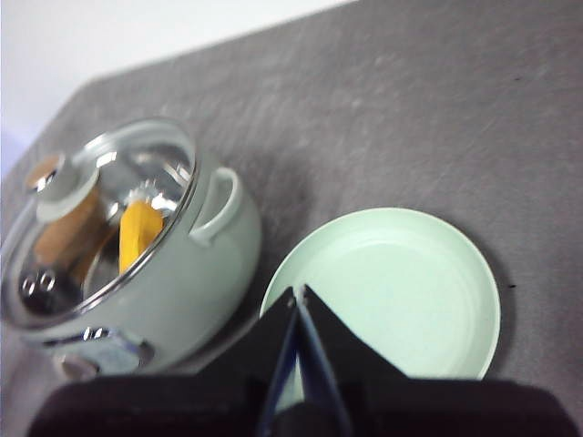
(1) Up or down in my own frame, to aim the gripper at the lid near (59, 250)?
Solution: down
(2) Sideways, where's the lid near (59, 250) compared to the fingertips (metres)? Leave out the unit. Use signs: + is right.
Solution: -0.259
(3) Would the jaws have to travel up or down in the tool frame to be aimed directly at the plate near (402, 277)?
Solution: down
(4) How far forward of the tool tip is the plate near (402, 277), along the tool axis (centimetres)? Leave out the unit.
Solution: 20.4
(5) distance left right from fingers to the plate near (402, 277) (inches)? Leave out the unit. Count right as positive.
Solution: 3.6
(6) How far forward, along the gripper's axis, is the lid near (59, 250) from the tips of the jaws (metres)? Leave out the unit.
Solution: 0.291
